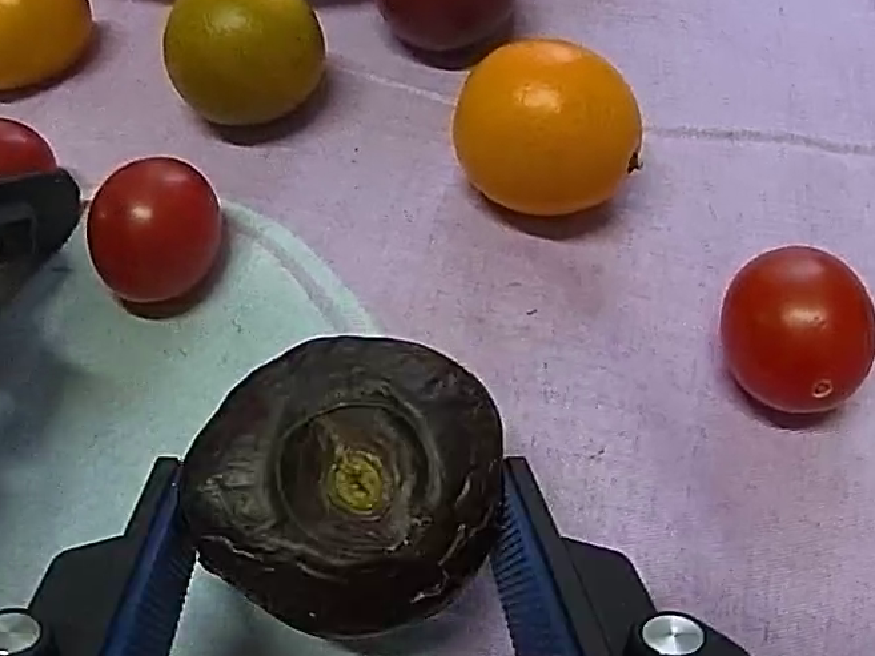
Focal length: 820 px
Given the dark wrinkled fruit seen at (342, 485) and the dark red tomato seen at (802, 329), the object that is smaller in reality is the dark red tomato.
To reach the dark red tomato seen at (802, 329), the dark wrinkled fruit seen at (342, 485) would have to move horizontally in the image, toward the right.
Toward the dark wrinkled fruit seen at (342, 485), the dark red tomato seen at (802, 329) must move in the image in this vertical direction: down.
